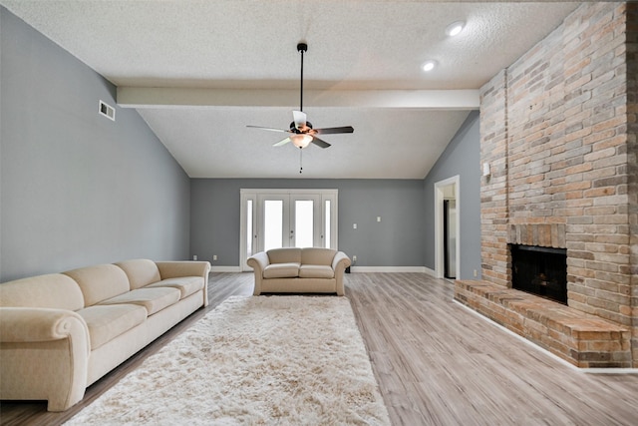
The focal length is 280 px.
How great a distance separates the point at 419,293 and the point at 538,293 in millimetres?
1788

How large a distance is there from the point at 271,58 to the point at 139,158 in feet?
10.3

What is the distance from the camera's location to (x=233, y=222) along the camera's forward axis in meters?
7.25

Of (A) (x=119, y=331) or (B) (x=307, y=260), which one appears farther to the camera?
(B) (x=307, y=260)

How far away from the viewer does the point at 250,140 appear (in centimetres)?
583

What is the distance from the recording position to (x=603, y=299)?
2533mm

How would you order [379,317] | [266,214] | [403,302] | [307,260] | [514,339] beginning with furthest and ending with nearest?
[266,214] → [307,260] → [403,302] → [379,317] → [514,339]

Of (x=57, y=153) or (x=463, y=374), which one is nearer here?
(x=463, y=374)

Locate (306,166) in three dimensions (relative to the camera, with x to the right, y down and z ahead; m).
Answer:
(-0.29, -1.11, 6.72)

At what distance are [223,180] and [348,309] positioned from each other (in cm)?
493

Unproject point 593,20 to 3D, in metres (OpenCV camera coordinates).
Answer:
(2.54, -1.78, 2.63)

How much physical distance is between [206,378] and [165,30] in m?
3.41

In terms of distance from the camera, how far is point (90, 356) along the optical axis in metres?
2.04

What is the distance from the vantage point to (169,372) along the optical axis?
2.23 meters

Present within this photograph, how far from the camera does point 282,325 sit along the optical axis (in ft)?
10.7

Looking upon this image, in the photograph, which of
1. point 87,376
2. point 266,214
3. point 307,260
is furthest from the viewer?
point 266,214

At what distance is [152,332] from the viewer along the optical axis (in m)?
2.83

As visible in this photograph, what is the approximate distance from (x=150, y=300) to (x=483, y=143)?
4.90m

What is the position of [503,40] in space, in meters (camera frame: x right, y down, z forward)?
(2.09, -1.95, 3.22)

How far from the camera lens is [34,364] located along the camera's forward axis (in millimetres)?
1831

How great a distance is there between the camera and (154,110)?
497 cm

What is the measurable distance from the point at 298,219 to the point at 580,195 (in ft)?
17.9

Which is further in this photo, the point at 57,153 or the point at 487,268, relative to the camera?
the point at 487,268
